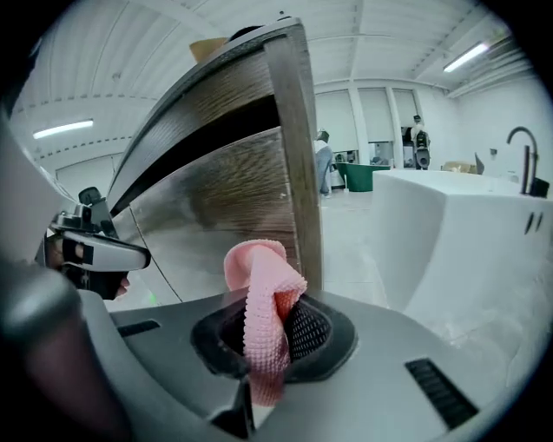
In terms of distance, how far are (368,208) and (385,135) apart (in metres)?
2.507

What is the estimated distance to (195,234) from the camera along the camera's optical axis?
0.146 m

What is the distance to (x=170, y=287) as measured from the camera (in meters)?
0.296

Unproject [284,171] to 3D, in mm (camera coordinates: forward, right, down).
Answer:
(89, 6, -35)

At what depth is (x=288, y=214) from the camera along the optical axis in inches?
3.99

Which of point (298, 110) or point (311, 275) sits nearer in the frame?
point (298, 110)

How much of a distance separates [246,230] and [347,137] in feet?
12.373

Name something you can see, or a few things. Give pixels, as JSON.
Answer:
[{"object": "cloth", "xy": [260, 303]}]

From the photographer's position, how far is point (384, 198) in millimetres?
609

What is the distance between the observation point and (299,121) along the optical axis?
2.86 inches

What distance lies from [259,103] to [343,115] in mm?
3881

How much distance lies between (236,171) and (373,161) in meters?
3.962

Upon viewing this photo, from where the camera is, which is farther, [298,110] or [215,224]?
[215,224]

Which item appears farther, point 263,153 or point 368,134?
point 368,134

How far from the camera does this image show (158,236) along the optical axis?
0.194m

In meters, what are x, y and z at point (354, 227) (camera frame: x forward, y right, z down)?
(1.222, 0.795, 0.072)

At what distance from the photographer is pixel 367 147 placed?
2537mm

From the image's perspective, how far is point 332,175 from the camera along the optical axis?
2837 millimetres
